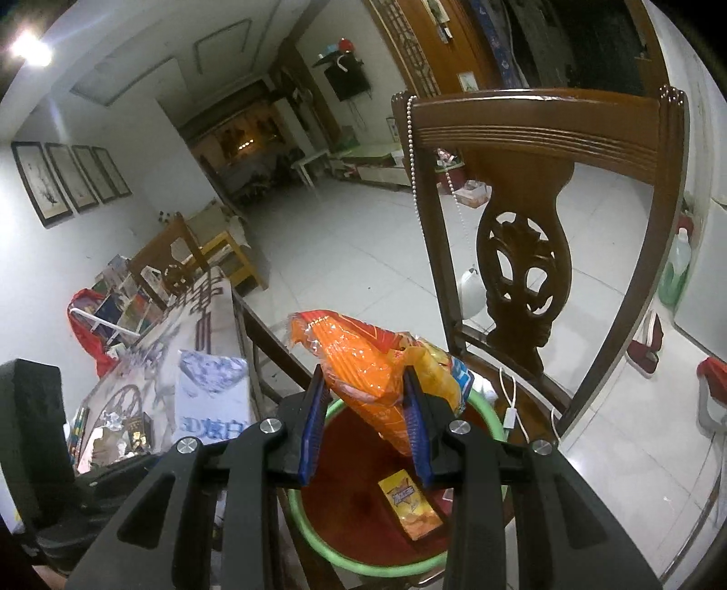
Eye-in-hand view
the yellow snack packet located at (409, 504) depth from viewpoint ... 0.38 m
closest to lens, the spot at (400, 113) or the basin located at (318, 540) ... The basin located at (318, 540)
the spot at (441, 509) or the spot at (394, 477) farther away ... The spot at (394, 477)
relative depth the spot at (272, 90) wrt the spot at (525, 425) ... 3.46 m
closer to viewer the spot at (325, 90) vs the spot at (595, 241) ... The spot at (595, 241)
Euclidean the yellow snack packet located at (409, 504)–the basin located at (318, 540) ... 0.23 m
